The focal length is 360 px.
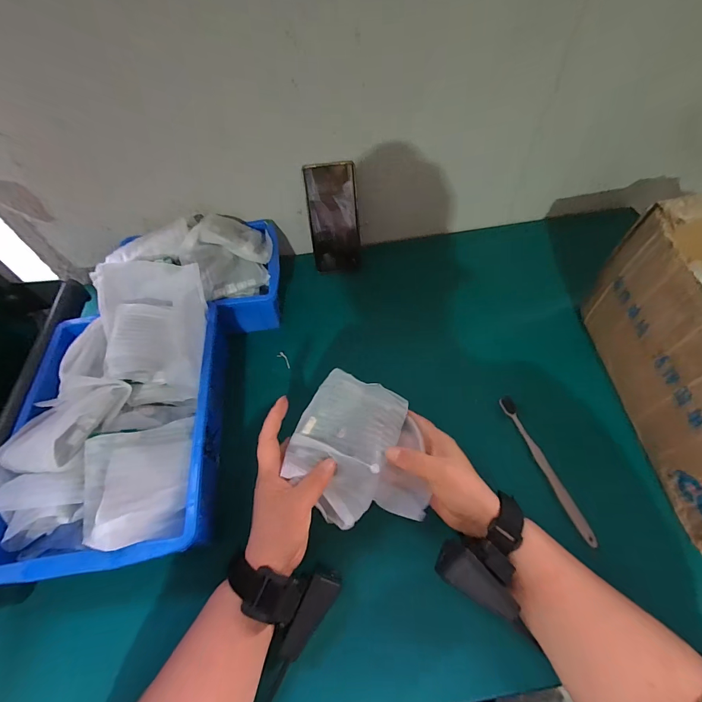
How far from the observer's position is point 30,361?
1.383ft

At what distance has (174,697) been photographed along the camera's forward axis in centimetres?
25.8

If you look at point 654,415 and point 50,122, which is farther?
point 50,122

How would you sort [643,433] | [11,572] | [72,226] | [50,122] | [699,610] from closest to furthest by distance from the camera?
[11,572] → [699,610] → [643,433] → [50,122] → [72,226]

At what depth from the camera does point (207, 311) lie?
45.4 cm

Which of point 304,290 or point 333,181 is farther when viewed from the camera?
point 304,290

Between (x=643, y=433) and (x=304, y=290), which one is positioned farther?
(x=304, y=290)

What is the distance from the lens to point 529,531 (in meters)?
0.31

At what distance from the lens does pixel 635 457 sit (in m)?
0.41

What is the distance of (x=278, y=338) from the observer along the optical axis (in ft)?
1.72

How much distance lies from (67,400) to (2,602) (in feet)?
0.67

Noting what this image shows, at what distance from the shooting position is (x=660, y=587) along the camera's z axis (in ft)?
1.11

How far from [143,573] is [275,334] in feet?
1.04

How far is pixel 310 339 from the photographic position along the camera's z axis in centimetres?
51.9

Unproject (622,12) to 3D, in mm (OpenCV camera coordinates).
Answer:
(389, -484, 510)

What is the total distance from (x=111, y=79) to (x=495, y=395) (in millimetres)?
670

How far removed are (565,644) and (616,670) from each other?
0.107ft

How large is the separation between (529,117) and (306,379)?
0.48 metres

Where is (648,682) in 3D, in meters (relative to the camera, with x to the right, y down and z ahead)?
(0.212, 0.235, 0.253)

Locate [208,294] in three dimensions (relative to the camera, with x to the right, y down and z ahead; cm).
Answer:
(-18.8, -7.4, 47.0)

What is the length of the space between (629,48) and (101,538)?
90.2 centimetres

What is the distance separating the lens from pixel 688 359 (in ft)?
1.13

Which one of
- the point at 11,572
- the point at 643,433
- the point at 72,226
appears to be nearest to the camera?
the point at 11,572
